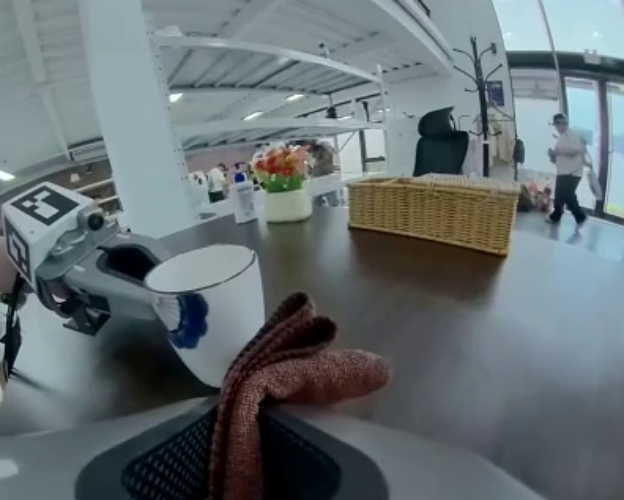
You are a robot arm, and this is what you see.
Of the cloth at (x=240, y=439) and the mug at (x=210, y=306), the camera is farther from the mug.
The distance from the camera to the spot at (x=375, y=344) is 20.2 cm.
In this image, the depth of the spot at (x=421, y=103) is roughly 422.9 cm.
